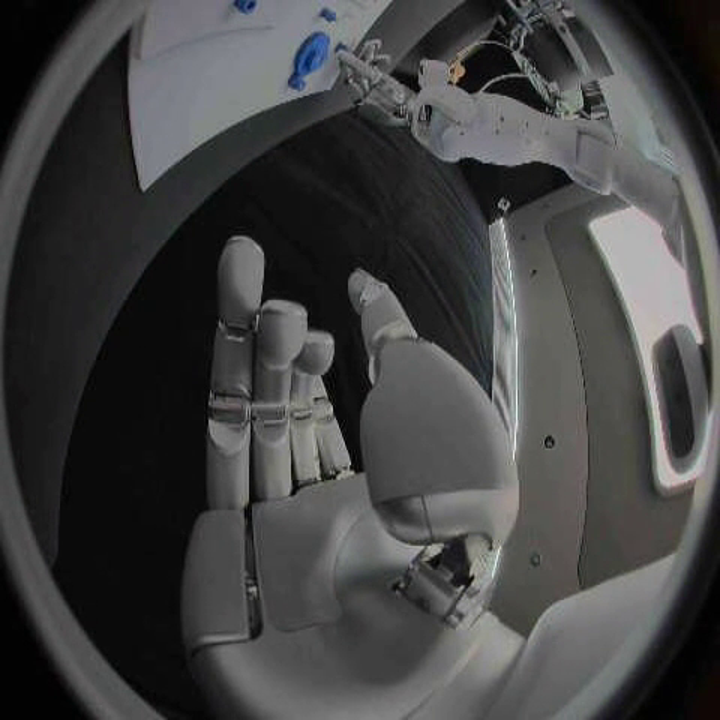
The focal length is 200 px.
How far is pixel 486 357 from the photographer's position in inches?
47.14

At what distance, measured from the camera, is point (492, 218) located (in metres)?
2.207

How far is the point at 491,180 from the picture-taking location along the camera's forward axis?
75.66 inches

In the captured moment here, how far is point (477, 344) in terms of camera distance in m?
1.145

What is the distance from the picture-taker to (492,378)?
1184mm

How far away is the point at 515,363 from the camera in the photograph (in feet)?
4.200

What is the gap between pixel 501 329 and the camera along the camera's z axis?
1.352 m

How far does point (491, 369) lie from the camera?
1.215m
